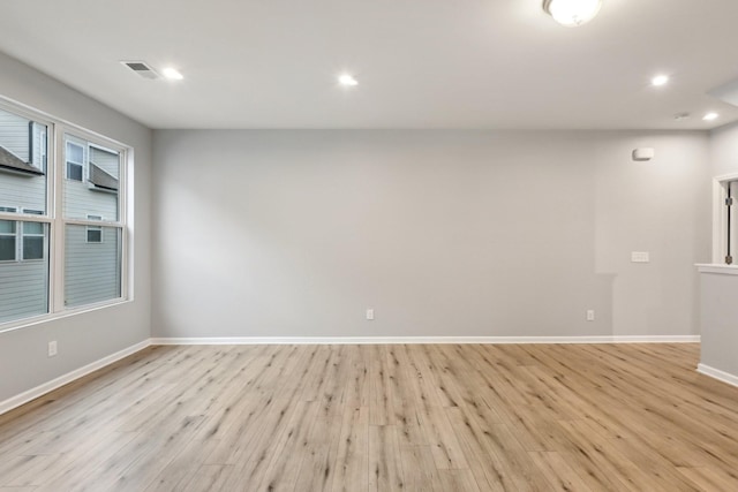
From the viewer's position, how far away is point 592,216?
4469 millimetres

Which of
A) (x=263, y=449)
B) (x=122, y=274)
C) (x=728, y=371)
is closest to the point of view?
(x=263, y=449)

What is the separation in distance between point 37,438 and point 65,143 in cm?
253

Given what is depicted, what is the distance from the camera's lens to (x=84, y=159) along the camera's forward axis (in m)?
3.55

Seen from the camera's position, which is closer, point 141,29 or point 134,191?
point 141,29

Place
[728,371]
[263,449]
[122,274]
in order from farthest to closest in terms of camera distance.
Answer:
[122,274] > [728,371] > [263,449]

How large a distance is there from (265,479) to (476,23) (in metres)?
3.01

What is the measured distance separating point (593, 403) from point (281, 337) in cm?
333

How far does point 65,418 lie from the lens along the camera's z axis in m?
2.52

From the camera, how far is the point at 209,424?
2.44m

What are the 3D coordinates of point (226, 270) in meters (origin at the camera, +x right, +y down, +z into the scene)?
(-1.81, 0.31, 4.42)

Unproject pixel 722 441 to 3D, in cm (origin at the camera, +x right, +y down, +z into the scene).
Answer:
(226, 125, 222)

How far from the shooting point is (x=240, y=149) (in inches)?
175

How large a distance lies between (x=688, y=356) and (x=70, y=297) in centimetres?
654

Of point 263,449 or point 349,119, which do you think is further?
point 349,119

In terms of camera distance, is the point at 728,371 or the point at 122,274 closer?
the point at 728,371

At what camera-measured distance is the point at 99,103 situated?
359 cm

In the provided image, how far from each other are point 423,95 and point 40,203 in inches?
142

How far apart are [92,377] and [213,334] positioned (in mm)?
1288

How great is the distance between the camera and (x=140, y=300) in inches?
167

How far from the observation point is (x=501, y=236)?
447 centimetres

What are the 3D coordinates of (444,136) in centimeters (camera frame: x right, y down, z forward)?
(97, -141, 446)

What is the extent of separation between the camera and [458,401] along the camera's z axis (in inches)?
110
